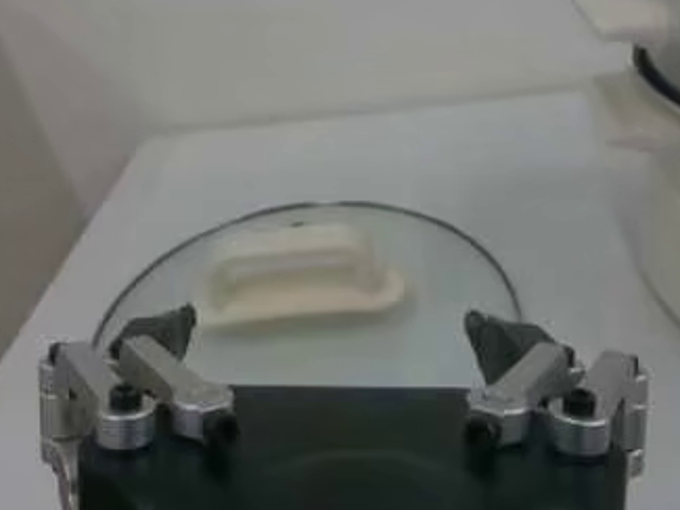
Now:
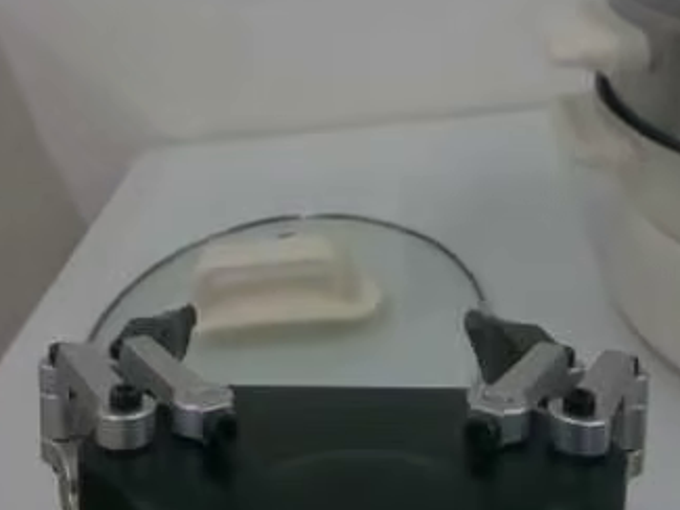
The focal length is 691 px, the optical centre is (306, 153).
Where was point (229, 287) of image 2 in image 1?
[245, 278]
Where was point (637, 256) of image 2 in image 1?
[677, 242]
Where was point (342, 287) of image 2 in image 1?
[363, 277]
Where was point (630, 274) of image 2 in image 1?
[669, 262]
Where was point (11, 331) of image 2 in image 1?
[9, 324]
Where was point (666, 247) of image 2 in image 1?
out of view
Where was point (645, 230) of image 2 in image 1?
out of view
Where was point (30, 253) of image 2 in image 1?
[28, 245]
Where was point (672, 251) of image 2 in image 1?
out of view
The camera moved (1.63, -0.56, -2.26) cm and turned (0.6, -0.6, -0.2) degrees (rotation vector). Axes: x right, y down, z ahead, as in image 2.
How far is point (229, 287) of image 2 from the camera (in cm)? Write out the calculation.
Same point in image 1: (245, 278)
Lens distortion: small
Without the rotation = (245, 278) rotated by (-0.6, 0.6, 0.2) degrees = (252, 285)
Shift in x = 252 − 229 = 23 px
Pixels from centre = 252 − 306 = -54 px
Depth = (focal length × move right − pixels from centre × move ahead) ÷ shift = (691 × 1.63 − (-54) × (-2.26)) ÷ 23 = (1126.33 − 122.04) ÷ 23 = 1004.29 ÷ 23 = 43.7 cm
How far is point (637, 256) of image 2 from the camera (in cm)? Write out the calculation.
Same point in image 1: (677, 242)
Lens distortion: small
Without the rotation = (677, 242) rotated by (-0.6, 0.6, 0.2) degrees = (687, 251)
Shift in x = 687 − 637 = 50 px
Pixels from centre = 687 − 306 = 381 px
Depth = (focal length × move right − pixels from centre × move ahead) ÷ shift = (691 × 1.63 − 381 × (-2.26)) ÷ 50 = (1126.33 − (-861.06)) ÷ 50 = 1987.39 ÷ 50 = 39.7 cm
